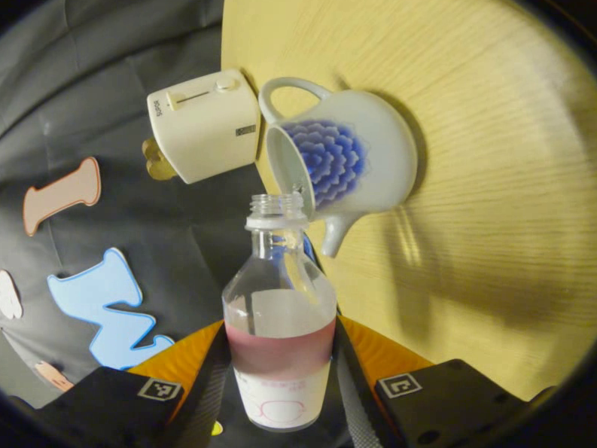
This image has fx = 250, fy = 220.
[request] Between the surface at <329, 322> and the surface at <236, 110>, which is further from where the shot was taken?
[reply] the surface at <236, 110>
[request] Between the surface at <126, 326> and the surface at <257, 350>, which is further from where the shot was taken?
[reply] the surface at <126, 326>
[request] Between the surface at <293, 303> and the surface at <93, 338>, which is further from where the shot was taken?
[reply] the surface at <93, 338>
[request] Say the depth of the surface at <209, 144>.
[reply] 36.2 cm
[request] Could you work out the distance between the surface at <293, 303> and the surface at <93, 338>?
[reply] 71.3 cm
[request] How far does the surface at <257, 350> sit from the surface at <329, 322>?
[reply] 3.8 cm
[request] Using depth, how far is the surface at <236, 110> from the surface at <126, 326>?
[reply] 61.3 cm
